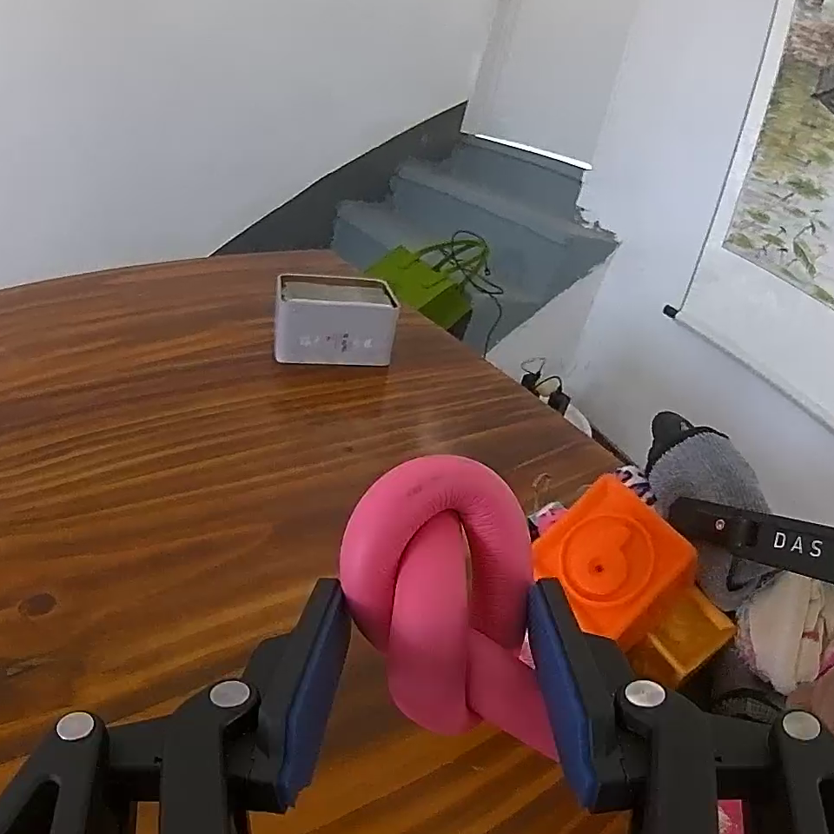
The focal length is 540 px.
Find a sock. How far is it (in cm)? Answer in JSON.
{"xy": [700, 469], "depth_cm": 25.6}
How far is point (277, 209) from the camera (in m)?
1.713
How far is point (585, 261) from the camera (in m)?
1.354
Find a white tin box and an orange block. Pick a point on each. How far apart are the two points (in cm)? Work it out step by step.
White tin box: pixel (335, 333), depth ≈ 45.8 cm
Orange block: pixel (613, 564), depth ≈ 19.4 cm
Offset across the image ≈ 21.6 cm
Depth offset = 45.8 − 19.4 = 26.4 cm
Straight-line distance = √(offset across the image² + depth offset²) = √(21.6² + 26.4²) = 34.1 cm
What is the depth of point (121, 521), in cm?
27.9
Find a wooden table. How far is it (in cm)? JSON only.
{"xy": [82, 451], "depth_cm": 31.5}
